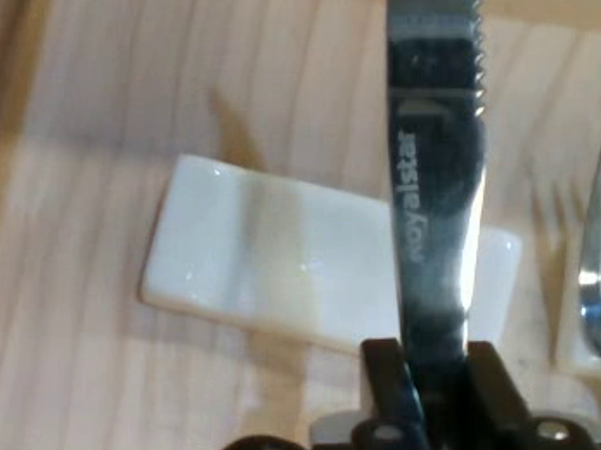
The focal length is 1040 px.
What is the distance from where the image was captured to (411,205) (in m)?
0.17

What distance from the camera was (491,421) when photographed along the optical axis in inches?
5.93

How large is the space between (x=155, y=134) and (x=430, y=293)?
0.18 meters

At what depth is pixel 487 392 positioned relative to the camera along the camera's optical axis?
0.16 meters

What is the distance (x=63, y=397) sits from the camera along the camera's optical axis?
1.007 feet

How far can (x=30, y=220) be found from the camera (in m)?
0.32

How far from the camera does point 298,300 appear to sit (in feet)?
1.01

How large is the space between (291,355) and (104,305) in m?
0.06

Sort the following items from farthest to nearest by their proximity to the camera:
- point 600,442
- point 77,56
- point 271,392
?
point 77,56
point 271,392
point 600,442

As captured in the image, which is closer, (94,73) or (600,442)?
(600,442)

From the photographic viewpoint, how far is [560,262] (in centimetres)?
31.7

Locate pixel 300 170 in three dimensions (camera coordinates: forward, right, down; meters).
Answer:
(0.326, 0.000, -0.017)

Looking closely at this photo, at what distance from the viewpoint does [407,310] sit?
0.563 feet

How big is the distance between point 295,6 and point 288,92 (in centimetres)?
3.1

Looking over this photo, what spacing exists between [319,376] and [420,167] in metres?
0.16

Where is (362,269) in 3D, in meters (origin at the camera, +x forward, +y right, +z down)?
(0.311, 0.018, 0.013)

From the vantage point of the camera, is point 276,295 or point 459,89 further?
point 276,295
